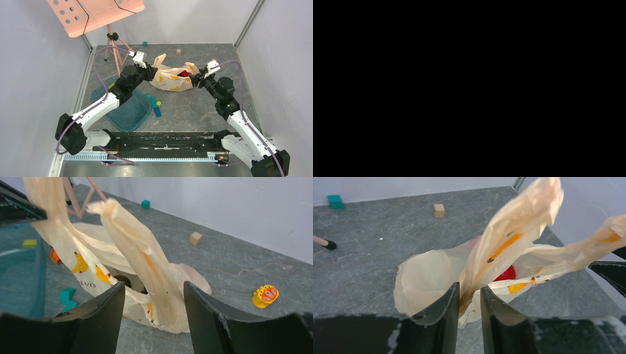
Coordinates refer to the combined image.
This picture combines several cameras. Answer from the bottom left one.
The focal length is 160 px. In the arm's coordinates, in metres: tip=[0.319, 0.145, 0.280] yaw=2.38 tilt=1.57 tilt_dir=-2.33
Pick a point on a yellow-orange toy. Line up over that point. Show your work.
Yellow-orange toy: at (265, 295)
Going straight down, the gripper lands at: (151, 348)
Error right in the image ≈ 0.290 m
Error up in the image ≈ 0.116 m
Image right, in the arm's axes = (cos(yaw), sin(yaw)) = (cos(2.38), sin(2.38)) = (-0.724, 0.690)
Image up, in the arm's axes = (-sin(yaw), cos(yaw)) = (-0.690, -0.724)
Move = error right · image right + error up · image up = 0.290 · (-0.724, 0.690) + 0.116 · (-0.690, -0.724) = (-0.290, 0.116) m
Target = tip + move = (0.319, 0.145) + (-0.290, 0.116) = (0.029, 0.261) m
Distance to move = √((-0.290)² + 0.116²) = 0.312 m
Lined up to begin with (within 0.02 m)? 0.312 ≥ 0.02, so no
